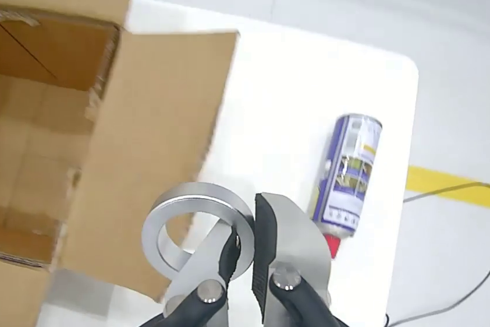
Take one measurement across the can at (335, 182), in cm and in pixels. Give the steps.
Actual span ≈ 6.6 cm
Opposite edges: (318, 178), (366, 190)
Span in pixels = sqrt((366 - 318)^2 + (190 - 178)^2) = 49 px
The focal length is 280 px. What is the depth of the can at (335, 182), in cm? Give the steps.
Depth = focal length * actual span / span in pixels = 280 * 6.6 / 49 = 37.7 cm
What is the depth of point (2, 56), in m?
0.350
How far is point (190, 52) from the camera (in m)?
0.247
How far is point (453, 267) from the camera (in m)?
1.028
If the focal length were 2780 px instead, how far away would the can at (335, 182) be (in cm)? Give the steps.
Depth = focal length * actual span / span in pixels = 2780 * 6.6 / 49 = 374.4 cm
